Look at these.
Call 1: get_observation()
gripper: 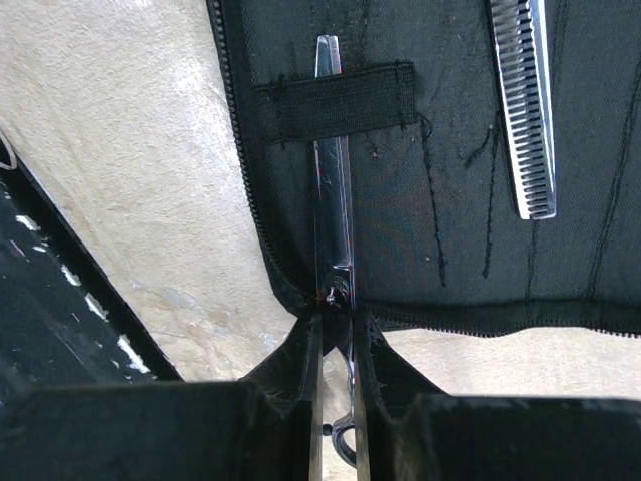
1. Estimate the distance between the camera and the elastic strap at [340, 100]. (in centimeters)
11.5
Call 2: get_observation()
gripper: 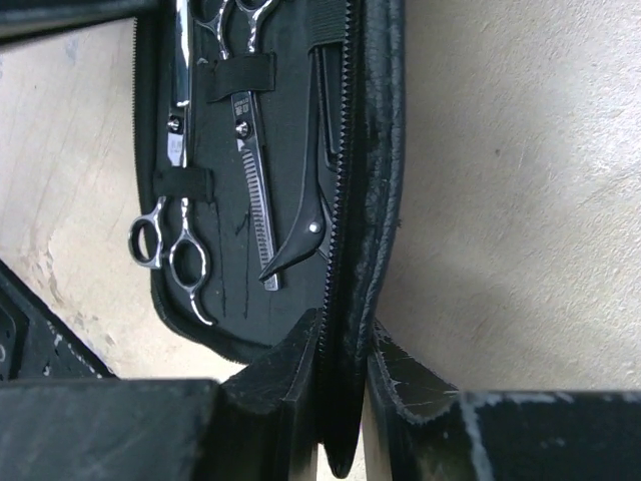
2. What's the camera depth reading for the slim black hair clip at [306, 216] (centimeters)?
17.7
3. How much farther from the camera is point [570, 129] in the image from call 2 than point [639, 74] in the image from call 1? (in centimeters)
2.2
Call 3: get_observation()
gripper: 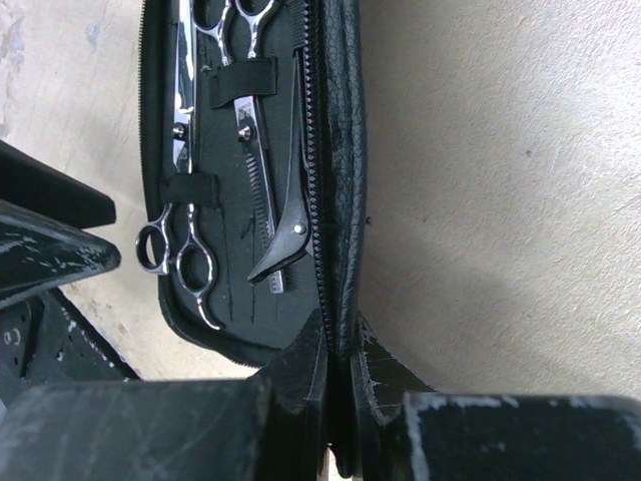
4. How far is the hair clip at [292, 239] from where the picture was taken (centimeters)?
16.8
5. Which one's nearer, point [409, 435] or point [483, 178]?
point [409, 435]
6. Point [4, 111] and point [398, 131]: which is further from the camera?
point [4, 111]
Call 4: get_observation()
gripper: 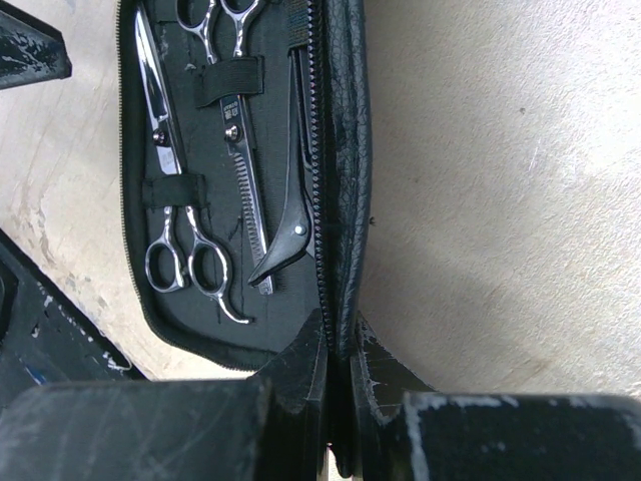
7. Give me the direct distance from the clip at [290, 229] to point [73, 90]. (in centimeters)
19.7
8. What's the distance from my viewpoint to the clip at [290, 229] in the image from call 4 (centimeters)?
17.3
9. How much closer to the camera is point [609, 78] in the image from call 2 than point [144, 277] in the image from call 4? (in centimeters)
10.8
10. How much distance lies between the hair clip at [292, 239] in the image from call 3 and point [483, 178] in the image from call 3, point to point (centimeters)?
7.3
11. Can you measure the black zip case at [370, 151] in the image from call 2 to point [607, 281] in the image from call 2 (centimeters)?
8.8
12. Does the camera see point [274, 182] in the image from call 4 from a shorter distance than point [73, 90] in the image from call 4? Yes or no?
Yes.
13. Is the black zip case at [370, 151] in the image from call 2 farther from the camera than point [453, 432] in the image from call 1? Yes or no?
Yes.
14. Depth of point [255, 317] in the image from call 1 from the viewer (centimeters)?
15.7
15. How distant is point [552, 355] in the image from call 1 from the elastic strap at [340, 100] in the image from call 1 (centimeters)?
12.9
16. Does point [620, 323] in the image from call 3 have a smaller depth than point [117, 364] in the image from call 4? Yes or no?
Yes.
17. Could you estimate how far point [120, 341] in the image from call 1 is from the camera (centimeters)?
15.8
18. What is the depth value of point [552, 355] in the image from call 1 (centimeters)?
16.5
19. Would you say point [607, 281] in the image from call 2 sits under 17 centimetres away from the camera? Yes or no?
Yes.
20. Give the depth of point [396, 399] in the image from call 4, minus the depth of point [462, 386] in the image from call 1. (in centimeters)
-9.9
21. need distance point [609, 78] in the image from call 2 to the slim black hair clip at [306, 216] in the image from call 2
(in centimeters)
11.3
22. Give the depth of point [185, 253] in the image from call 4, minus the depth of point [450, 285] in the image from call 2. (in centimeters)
6.4
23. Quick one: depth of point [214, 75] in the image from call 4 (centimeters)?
19.5
